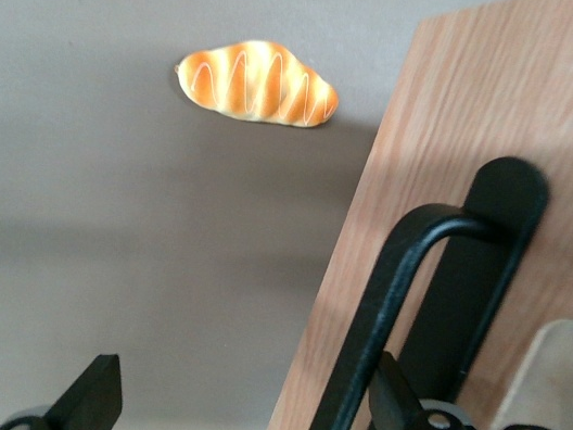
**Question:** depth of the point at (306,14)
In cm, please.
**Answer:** About 34.9 cm.

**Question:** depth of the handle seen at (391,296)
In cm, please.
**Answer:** About 13.0 cm.

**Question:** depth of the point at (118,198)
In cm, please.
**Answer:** About 34.9 cm.

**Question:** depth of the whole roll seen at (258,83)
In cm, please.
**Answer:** About 31.9 cm.

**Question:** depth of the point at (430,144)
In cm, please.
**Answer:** About 18.5 cm.

